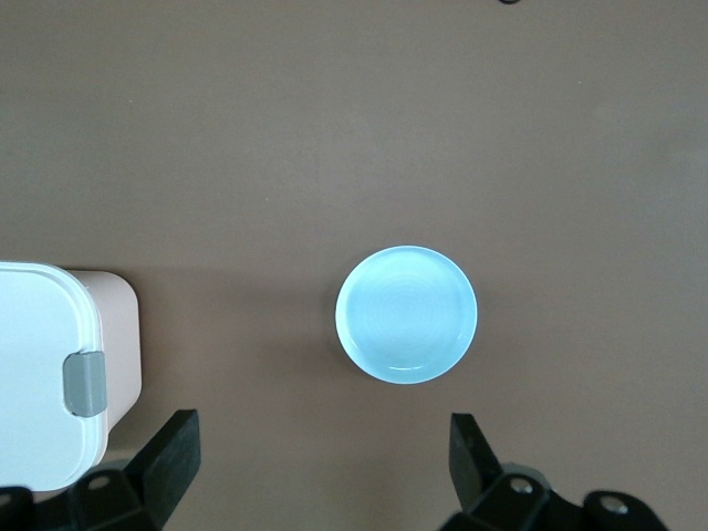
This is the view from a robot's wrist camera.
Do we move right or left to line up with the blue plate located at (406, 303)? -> right
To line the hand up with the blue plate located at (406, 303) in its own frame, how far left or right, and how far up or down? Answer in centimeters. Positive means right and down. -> 8.1, 3.5
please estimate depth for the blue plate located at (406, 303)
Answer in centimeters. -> 56.8
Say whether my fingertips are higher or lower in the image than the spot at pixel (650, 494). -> higher
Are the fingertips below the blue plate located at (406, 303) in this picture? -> yes
